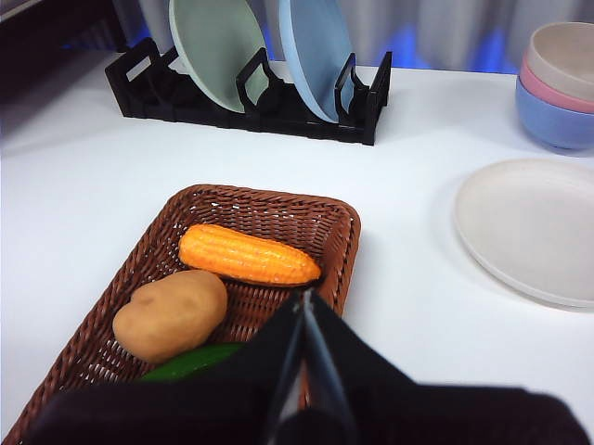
**Question:** will need to grip the bumpy orange corn at <246, 255>, how wide is it
**Answer:** 42 millimeters.

**Question:** What's the depth to the brown woven wicker basket at <261, 209>?
**Answer:** 422 millimeters.

**Question:** In the real world, how long is the bumpy orange corn at <246, 255>?
**Answer:** 133 millimeters.

**Question:** How far from the camera would you say the bumpy orange corn at <246, 255> is?
**Answer:** 374 millimeters.

